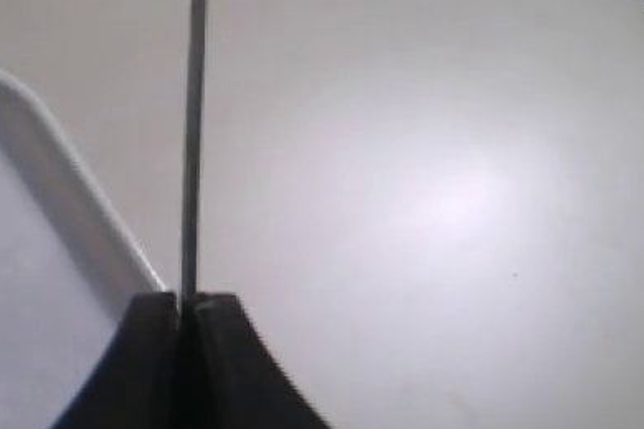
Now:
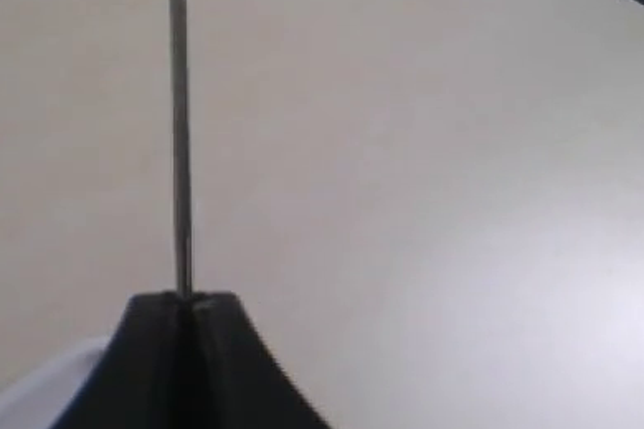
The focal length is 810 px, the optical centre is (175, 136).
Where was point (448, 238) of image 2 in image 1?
[343, 74]
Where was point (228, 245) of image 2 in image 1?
[131, 20]
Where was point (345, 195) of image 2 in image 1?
[258, 7]
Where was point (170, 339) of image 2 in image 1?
on the gripper
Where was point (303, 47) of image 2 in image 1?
out of view
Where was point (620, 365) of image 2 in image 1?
[459, 224]
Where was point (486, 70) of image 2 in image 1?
out of view
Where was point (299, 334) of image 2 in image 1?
[181, 123]
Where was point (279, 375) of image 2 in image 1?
on the gripper
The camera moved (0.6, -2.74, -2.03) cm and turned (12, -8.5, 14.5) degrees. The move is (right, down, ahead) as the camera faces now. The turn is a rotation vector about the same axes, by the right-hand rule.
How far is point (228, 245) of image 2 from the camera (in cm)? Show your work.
In image 1: (131, 20)
Lens distortion: small
With the camera's turn undone = (131, 20) rotated by (-12, 8.5, -14.5) degrees = (244, 188)
Disparity in y = 188 − 245 = -57 px
Pixels from centre = 188 − 136 = 52 px
Depth = (focal length × move down − pixels from centre × move ahead) ÷ disparity = (810 × (-2.74) − 52 × (-2.03)) ÷ (-57) = (-2219.4 − (-105.56)) ÷ (-57) = -2113.84 ÷ (-57) = 37.1 cm
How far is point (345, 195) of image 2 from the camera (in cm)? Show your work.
In image 1: (258, 7)
Lens distortion: small
With the camera's turn undone = (258, 7) rotated by (-12, 8.5, -14.5) degrees = (365, 143)
Disparity in y = 143 − 195 = -52 px
Pixels from centre = 143 − 136 = 7 px
Depth = (focal length × move down − pixels from centre × move ahead) ÷ disparity = (810 × (-2.74) − 7 × (-2.03)) ÷ (-52) = (-2219.4 − (-14.21)) ÷ (-52) = -2205.19 ÷ (-52) = 42.4 cm
